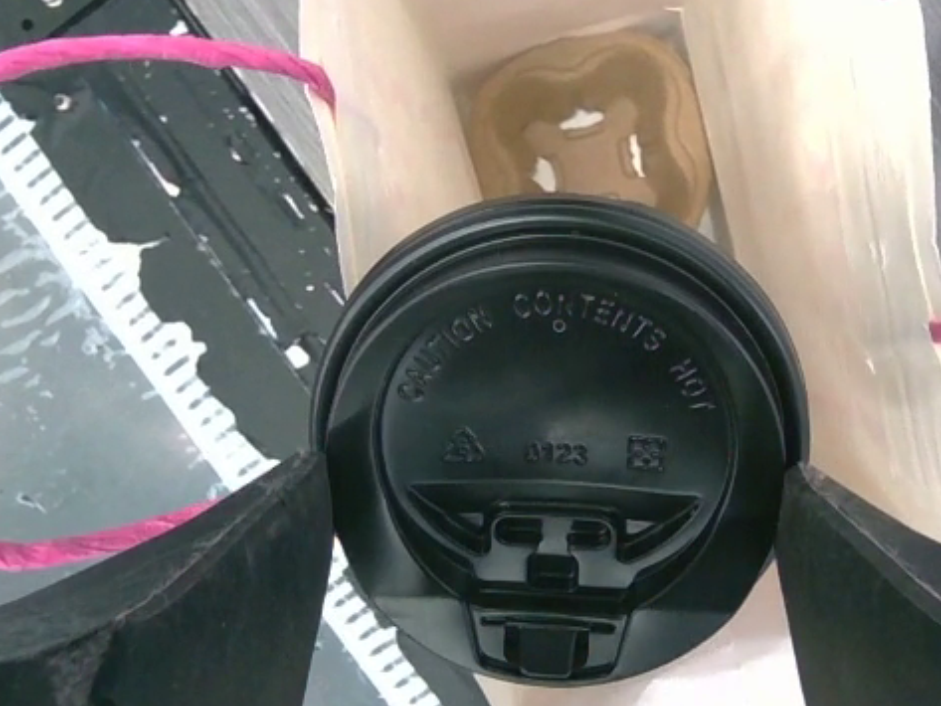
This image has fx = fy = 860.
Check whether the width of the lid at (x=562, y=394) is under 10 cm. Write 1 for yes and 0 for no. 1
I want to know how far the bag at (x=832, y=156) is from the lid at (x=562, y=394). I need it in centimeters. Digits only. 11.6
